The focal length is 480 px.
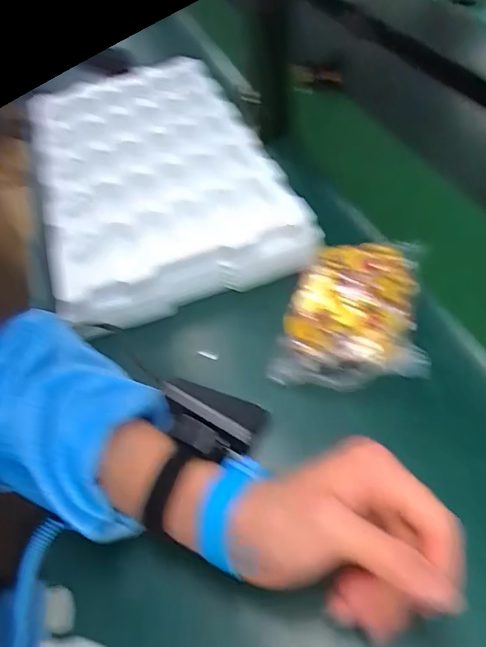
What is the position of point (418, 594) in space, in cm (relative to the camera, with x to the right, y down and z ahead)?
(8.1, 12.5, 22.0)

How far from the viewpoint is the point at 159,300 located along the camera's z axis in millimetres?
465

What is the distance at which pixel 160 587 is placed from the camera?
0.33 metres

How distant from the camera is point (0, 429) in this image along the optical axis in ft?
0.99

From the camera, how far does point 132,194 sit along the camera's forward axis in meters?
0.53

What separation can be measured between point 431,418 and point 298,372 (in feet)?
0.35

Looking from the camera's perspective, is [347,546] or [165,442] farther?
[165,442]

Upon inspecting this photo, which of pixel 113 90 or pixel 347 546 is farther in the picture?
pixel 113 90

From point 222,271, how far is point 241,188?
4.32 inches

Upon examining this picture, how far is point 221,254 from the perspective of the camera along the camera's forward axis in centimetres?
44.7

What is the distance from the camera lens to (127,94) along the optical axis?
701 millimetres

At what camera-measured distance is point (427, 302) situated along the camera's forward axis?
1.383 ft

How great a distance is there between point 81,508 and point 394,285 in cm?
30.1

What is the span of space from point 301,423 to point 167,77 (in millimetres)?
603

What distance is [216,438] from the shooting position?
0.29 metres

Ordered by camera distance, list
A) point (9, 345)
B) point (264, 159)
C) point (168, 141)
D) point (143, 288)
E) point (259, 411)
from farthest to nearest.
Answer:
point (168, 141)
point (264, 159)
point (143, 288)
point (9, 345)
point (259, 411)

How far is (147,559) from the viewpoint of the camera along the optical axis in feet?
1.11

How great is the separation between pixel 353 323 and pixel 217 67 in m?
0.70

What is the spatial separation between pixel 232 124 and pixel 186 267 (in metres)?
0.26

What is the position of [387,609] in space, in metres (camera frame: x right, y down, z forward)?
(0.074, 0.146, 0.243)

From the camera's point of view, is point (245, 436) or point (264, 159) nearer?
point (245, 436)

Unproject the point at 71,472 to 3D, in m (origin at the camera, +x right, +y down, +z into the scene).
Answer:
(-0.109, 0.095, 0.302)

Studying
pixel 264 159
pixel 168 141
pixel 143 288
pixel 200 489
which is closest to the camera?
pixel 200 489
